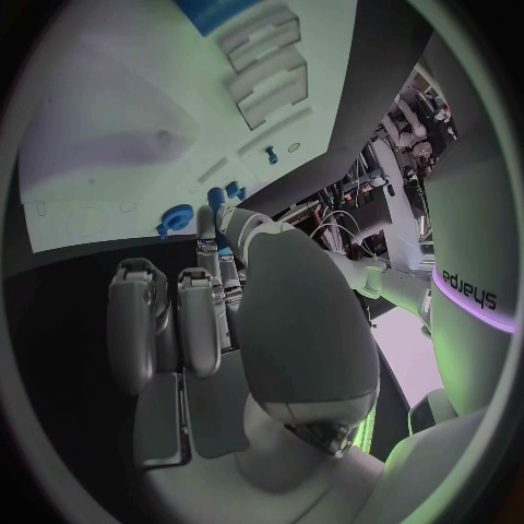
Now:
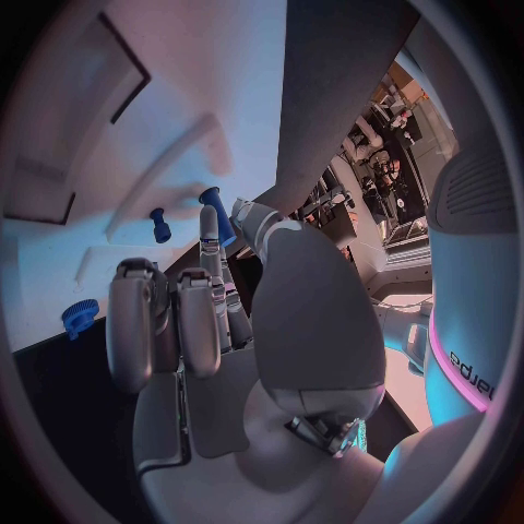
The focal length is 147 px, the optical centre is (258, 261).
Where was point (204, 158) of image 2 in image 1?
[300, 127]
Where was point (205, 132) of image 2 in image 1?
[305, 115]
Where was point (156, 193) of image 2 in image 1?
[276, 137]
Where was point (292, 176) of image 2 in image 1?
[338, 148]
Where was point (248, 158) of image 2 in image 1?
[317, 131]
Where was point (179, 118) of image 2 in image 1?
[298, 107]
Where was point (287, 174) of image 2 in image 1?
[335, 145]
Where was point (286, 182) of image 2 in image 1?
[333, 152]
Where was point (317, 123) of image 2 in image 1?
[357, 115]
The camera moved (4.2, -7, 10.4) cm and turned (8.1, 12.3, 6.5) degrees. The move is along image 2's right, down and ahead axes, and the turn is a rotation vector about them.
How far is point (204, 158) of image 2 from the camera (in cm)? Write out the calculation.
Match in image 1: (300, 127)
Lens distortion: too large to triangulate
Depth by eye: about 8.9 cm
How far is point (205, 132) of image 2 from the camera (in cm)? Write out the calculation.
Match in image 1: (305, 115)
Lens distortion: too large to triangulate
Depth by eye: about 7.2 cm
